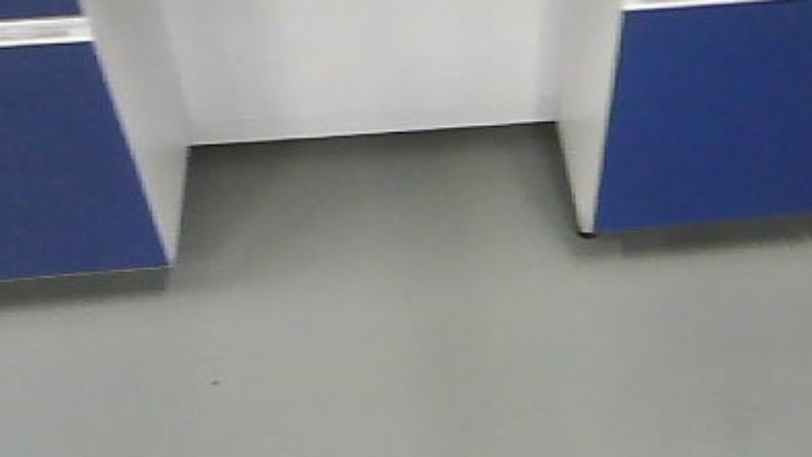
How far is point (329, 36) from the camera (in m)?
1.70
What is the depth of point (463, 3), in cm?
168.0
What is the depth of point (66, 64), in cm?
130.4
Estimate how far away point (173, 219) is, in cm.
155.7
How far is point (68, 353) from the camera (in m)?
1.63
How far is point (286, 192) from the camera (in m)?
1.82
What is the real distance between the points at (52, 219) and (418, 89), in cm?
65.4
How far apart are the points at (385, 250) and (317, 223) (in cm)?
13.5
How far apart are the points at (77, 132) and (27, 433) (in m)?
0.47
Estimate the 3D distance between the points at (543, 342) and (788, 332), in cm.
39.0
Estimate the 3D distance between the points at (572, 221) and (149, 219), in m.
0.70
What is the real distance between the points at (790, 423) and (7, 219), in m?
1.21
